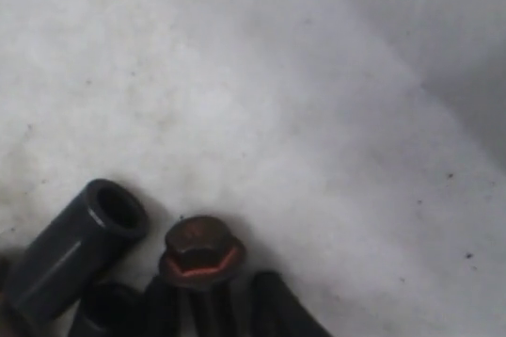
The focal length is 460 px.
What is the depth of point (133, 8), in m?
0.096
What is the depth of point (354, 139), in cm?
10.1
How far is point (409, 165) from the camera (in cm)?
10.2
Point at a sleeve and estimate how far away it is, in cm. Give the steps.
Location: (80, 243)
Edge pixels: (16, 310), (132, 194)
Span in the image = sqrt((132 - 16)^2 + (310 - 194)^2) = 164 px
Real span ≈ 3.8 cm
Depth = focal length * real span / span in the image = 460 * 3.8 / 164 = 10.7 cm
